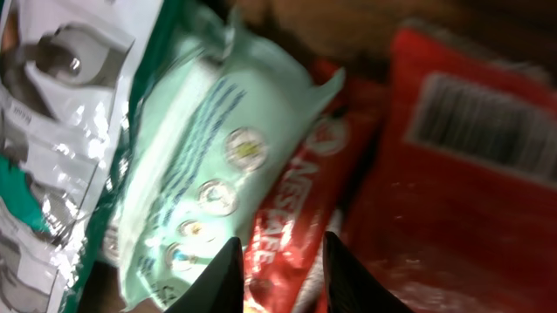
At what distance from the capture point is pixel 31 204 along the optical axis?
0.11 metres

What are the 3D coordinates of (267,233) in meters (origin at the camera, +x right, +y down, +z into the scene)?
(-0.004, 0.028, 0.102)

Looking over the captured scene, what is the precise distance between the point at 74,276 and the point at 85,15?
10.1cm

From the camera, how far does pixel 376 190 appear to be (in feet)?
0.27

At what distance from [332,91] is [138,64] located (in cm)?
6.2

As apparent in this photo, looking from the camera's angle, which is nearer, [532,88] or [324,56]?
[532,88]

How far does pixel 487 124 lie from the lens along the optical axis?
0.231ft

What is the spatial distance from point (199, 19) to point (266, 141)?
0.05 m

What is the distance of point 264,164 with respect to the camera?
8.8 centimetres

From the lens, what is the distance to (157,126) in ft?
0.29

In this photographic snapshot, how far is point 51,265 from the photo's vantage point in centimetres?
11.5

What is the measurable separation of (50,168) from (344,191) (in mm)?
107

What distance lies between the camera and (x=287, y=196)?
0.10 metres

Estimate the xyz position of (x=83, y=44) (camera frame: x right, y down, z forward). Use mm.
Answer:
(-65, -37, 93)

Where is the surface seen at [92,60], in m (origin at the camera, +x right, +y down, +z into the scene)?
(-0.062, -0.032, 0.093)

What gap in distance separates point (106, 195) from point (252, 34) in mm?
81

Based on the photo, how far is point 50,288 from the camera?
11.8 centimetres

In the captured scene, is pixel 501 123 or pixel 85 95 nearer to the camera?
pixel 501 123

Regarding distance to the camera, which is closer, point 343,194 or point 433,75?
point 433,75

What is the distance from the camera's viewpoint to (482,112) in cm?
7.0

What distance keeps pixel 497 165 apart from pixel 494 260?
26 millimetres
